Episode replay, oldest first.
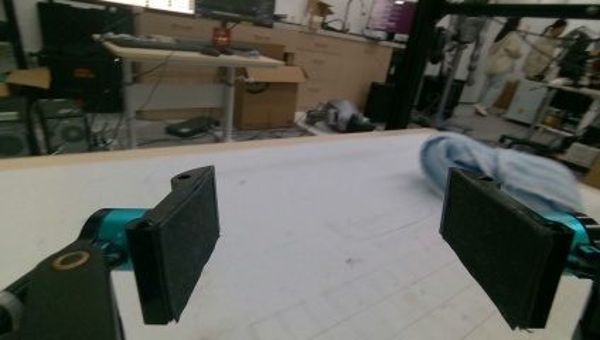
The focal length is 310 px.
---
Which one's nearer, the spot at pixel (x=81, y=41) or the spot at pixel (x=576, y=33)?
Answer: the spot at pixel (x=81, y=41)
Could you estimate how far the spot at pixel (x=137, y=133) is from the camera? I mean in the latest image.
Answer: 211 centimetres
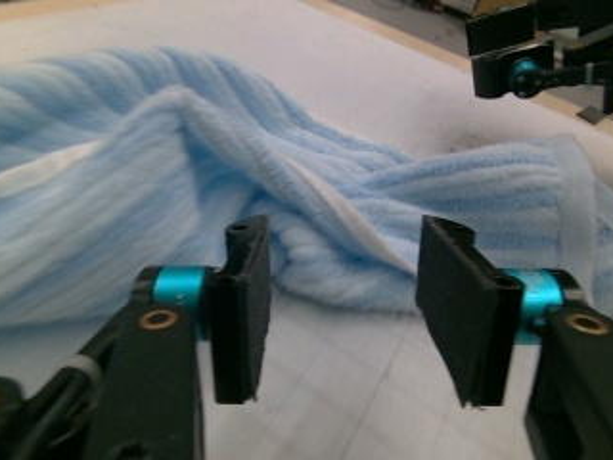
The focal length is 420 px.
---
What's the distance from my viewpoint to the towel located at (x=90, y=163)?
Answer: 12 centimetres
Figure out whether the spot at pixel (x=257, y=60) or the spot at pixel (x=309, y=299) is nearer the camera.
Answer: the spot at pixel (x=309, y=299)
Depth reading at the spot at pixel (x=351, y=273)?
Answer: 17 centimetres
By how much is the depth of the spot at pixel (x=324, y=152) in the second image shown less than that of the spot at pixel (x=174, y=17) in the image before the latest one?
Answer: 190 centimetres
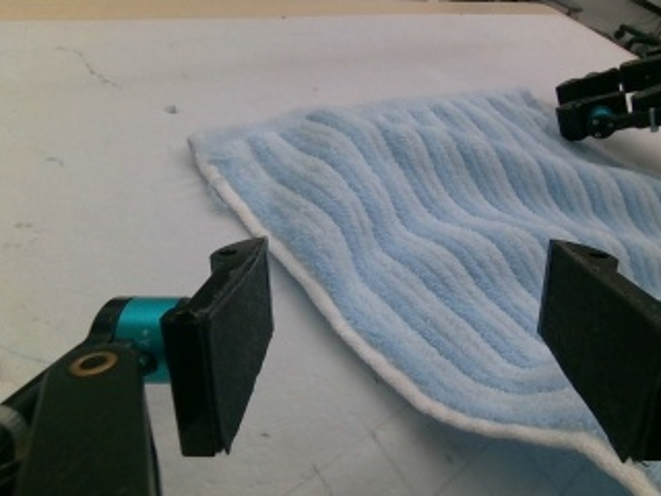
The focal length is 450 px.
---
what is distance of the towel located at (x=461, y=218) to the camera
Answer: 20 centimetres
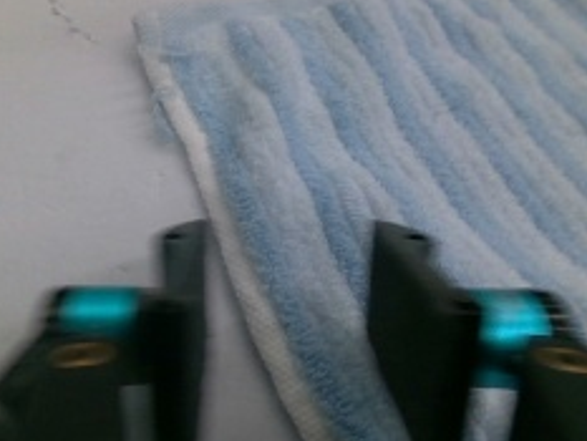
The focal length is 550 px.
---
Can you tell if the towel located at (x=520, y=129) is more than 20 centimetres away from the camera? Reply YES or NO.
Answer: NO
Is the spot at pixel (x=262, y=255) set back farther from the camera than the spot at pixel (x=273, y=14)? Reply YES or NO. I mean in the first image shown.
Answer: NO
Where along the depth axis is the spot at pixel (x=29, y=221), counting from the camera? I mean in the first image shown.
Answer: 24 centimetres
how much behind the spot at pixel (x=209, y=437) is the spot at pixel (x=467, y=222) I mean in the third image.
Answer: 13 centimetres
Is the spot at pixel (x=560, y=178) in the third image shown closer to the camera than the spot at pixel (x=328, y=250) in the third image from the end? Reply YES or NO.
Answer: NO
